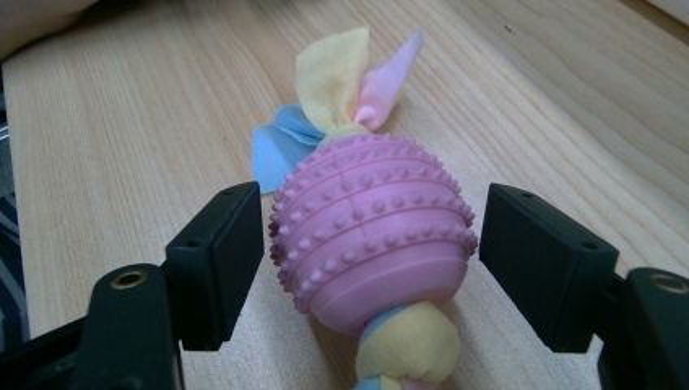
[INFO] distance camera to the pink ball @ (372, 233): 75 mm
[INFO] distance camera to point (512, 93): 161 mm
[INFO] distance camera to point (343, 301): 76 mm
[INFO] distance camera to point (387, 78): 129 mm
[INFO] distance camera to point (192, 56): 195 mm
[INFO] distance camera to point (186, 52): 197 mm
